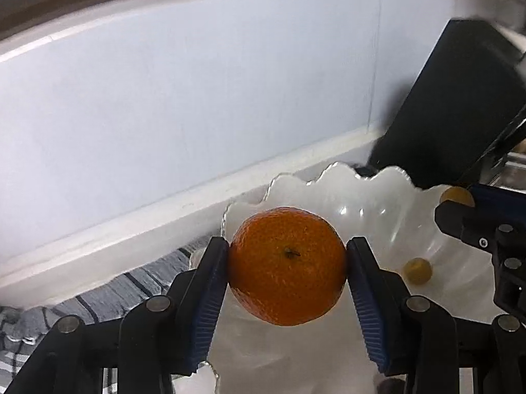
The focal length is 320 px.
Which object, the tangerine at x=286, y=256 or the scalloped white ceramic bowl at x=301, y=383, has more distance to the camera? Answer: The scalloped white ceramic bowl.
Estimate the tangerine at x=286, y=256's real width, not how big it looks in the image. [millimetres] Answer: About 42 millimetres.
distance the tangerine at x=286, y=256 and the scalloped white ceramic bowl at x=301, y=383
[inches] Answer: About 6.9 inches.
